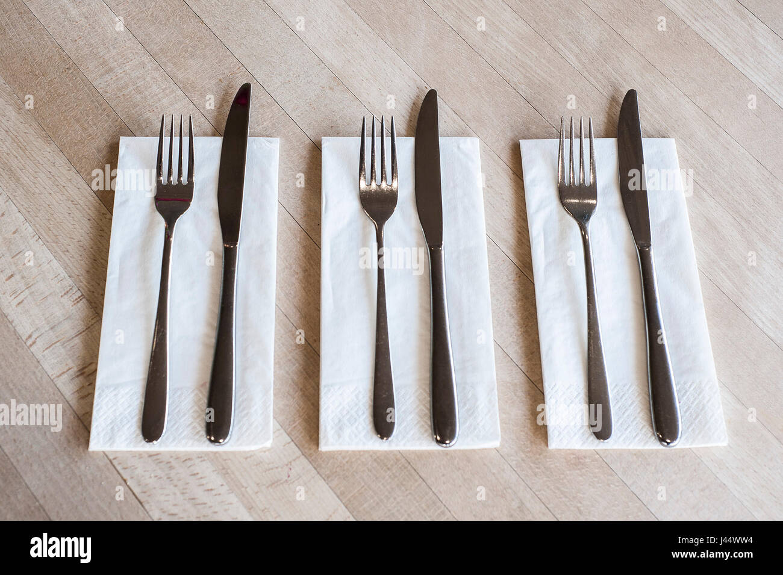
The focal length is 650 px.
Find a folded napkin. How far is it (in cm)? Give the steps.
Pixel: (187, 302)
Edge pixels: (170, 450), (205, 138)
Size in pixels = √((205 − 170)² + (450 − 138)²) = 314 px
Physical size ≈ 19.0 cm
Depth = focal length × physical size / size in pixels = 650 × 19.0 / 314 = 39.3 cm
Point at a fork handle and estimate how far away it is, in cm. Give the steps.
Pixel: (159, 355)
Edge pixels: (151, 443), (168, 225)
Size in pixels = √((168 − 151)² + (443 − 225)²) = 219 px
Physical size ≈ 12.5 cm
Depth = focal length × physical size / size in pixels = 650 × 12.5 / 219 = 37.1 cm
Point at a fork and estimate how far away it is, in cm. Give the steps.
Pixel: (170, 214)
Edge pixels: (151, 441), (179, 117)
Size in pixels = √((179 − 151)² + (441 − 117)²) = 325 px
Physical size ≈ 19.2 cm
Depth = focal length × physical size / size in pixels = 650 × 19.2 / 325 = 38.4 cm
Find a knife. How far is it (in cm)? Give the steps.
Pixel: (229, 271)
Edge pixels: (219, 441), (244, 83)
Size in pixels = √((244 − 219)² + (441 − 83)²) = 359 px
Physical size ≈ 22.0 cm
Depth = focal length × physical size / size in pixels = 650 × 22.0 / 359 = 39.8 cm
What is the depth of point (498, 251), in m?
0.421
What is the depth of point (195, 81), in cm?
46.2
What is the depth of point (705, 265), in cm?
42.2
